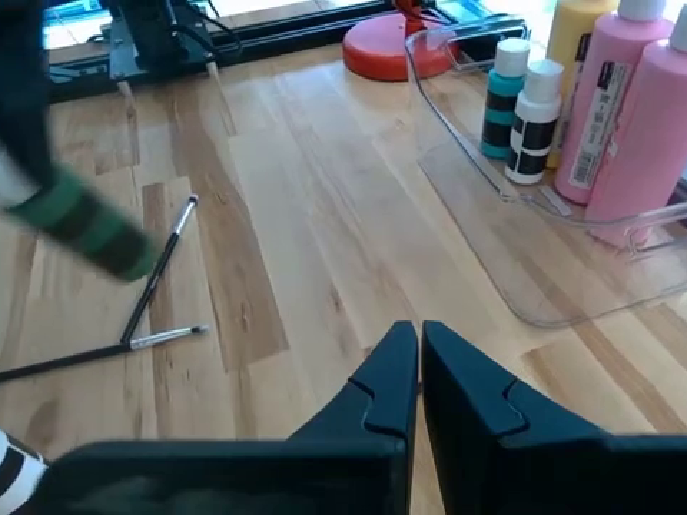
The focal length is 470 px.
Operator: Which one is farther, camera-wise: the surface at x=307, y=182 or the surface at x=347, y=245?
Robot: the surface at x=307, y=182
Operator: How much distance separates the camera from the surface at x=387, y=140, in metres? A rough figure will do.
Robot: 0.47 meters
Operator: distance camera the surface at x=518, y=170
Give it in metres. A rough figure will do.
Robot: 0.40 meters
